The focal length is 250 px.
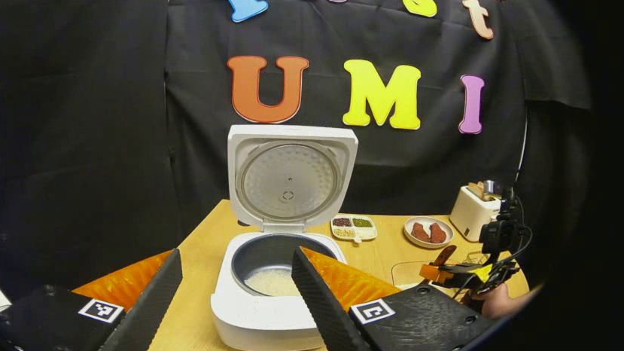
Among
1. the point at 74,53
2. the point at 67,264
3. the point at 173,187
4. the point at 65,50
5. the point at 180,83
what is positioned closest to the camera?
the point at 65,50

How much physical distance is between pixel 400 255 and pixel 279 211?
0.404m

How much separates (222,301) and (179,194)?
0.817 meters

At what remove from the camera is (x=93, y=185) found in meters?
0.532

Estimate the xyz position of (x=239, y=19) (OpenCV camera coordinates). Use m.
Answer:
(-0.240, -0.688, 0.718)

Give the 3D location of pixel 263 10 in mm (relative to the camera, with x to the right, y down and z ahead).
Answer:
(-140, -718, 714)

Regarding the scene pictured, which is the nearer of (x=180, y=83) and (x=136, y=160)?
(x=136, y=160)

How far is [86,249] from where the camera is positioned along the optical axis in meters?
0.514

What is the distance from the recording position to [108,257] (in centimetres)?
60.8

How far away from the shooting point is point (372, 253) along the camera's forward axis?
639 millimetres

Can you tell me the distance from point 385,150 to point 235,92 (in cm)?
63.4

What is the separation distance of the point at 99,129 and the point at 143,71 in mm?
296

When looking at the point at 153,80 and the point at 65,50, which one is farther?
the point at 153,80

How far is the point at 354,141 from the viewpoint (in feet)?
1.307

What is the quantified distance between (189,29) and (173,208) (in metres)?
0.887

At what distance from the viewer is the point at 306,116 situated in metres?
0.871

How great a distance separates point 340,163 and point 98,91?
74.2 centimetres

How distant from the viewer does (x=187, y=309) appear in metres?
0.356

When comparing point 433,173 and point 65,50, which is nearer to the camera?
point 65,50

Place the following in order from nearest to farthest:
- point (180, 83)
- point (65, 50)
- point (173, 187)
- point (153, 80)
point (65, 50) < point (153, 80) < point (180, 83) < point (173, 187)

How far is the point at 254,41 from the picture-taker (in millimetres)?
759

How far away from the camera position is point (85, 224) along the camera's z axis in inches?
20.02

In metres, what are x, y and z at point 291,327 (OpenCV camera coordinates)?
(-0.008, 0.214, 0.243)
